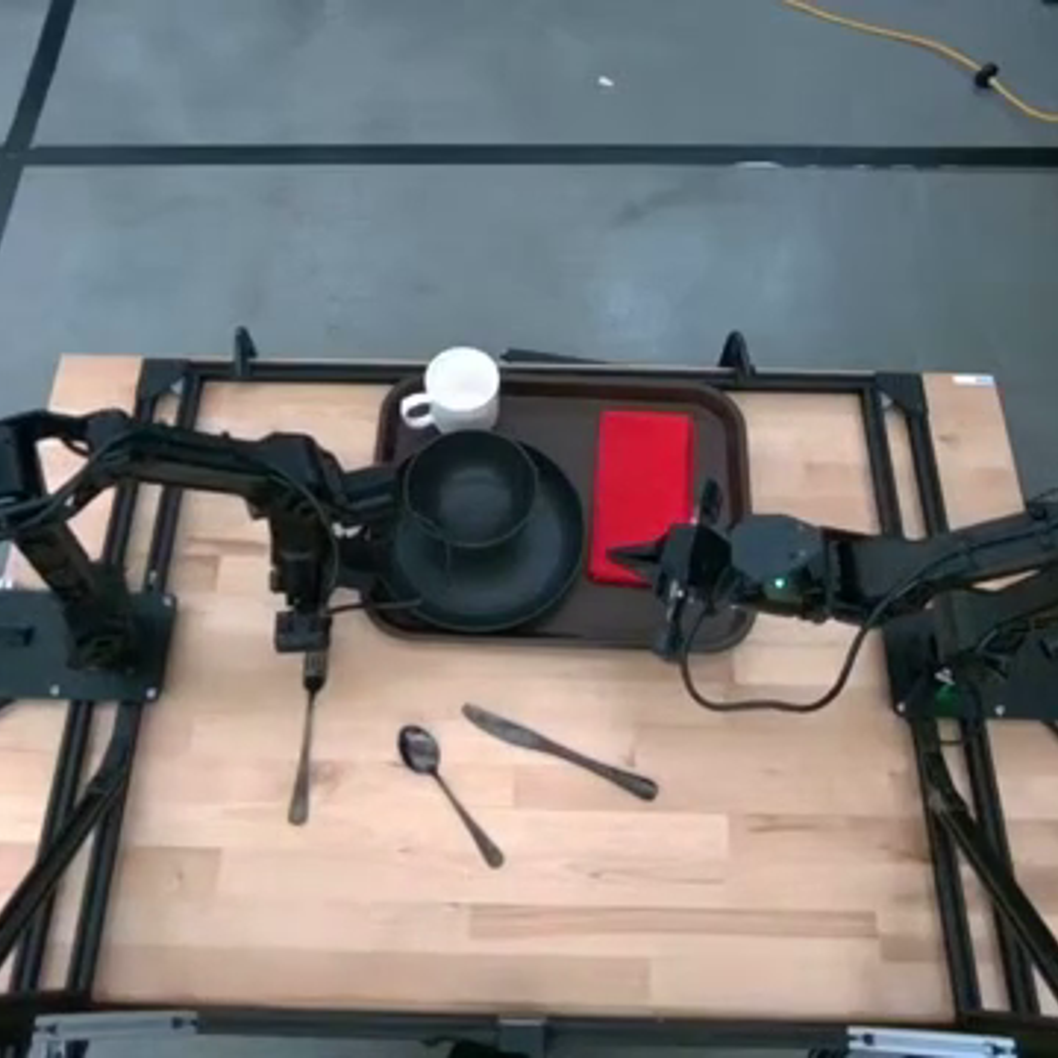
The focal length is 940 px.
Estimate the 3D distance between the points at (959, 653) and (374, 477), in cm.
59.8
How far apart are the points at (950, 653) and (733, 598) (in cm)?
23.3
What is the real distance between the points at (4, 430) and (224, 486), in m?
0.173
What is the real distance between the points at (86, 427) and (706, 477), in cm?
54.9
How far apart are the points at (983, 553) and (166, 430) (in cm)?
66.7
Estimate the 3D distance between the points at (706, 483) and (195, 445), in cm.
46.8
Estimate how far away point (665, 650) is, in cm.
87.3
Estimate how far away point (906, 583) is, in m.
0.789
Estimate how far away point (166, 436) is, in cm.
75.6
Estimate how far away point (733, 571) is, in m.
0.864
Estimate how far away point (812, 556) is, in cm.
78.5
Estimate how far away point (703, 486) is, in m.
0.902
